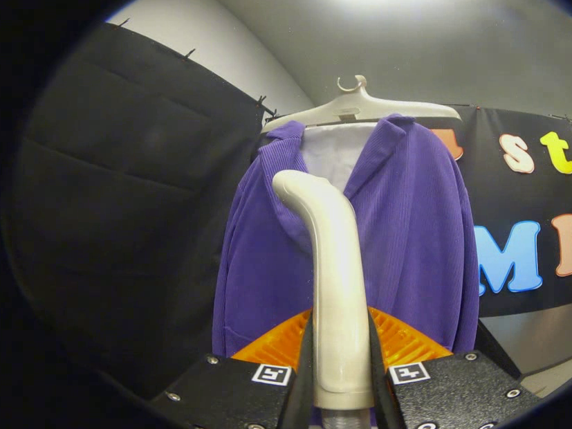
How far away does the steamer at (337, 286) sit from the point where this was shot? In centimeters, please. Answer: 11.5 cm or so.
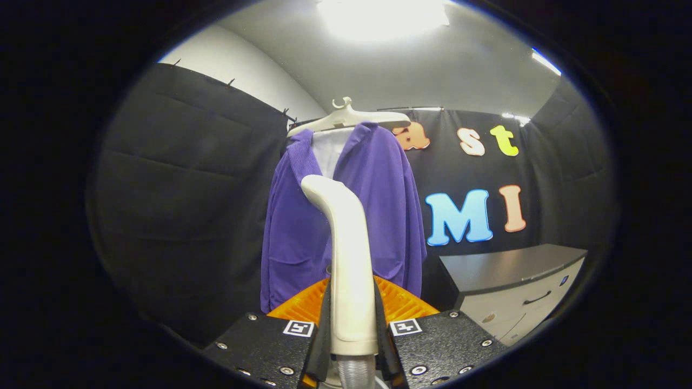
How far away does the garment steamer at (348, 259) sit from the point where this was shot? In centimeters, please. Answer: 11.5 cm or so.
